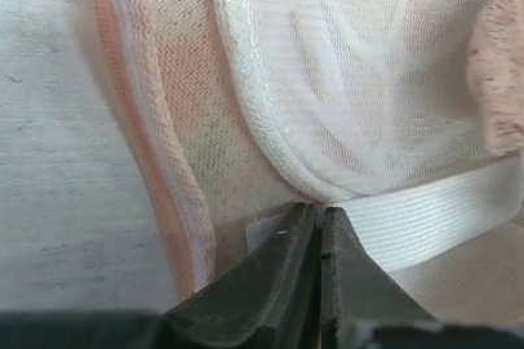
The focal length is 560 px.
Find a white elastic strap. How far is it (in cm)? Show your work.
Location: (412, 222)
Endpoints: (434, 181), (452, 247)
Span in pixels = √((452 - 434)² + (247 - 181)²) = 68 px
True span ≈ 2.2 cm
Distance from the camera = focal length × true span / span in pixels = 560 × 2.2 / 68 = 18.1 cm
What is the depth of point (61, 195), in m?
0.11
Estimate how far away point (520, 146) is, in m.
0.15
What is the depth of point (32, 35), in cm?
10.6
